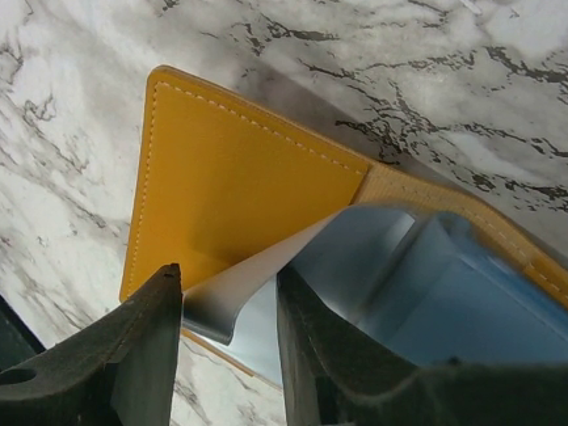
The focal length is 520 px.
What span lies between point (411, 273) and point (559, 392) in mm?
90

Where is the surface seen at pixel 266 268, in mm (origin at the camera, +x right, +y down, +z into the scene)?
(-5, 15, 137)

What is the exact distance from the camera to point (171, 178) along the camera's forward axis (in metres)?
0.14

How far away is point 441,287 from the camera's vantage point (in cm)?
11.7

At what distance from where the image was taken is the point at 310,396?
70 mm

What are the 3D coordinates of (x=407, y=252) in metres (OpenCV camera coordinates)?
(0.029, 0.009, 0.125)

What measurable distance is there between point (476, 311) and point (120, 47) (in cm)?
14.1

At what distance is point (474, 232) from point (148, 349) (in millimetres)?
76

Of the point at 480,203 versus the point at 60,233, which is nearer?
the point at 480,203

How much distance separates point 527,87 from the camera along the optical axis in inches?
4.16

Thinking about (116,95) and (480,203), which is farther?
(116,95)

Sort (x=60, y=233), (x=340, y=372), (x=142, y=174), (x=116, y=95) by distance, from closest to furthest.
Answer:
(x=340, y=372)
(x=142, y=174)
(x=116, y=95)
(x=60, y=233)

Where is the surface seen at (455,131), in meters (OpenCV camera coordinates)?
(0.039, -0.018, 0.118)

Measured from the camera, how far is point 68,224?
0.839 feet

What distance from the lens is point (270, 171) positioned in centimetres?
13.0

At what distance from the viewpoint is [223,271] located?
0.15 metres

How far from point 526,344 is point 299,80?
0.08m

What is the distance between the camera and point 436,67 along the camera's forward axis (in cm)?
11.5

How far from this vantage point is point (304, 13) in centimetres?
12.8

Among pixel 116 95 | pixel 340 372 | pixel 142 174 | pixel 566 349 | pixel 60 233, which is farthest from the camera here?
pixel 60 233

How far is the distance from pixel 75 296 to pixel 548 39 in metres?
0.27

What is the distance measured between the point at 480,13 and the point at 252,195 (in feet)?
0.22

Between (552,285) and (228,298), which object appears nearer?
(552,285)
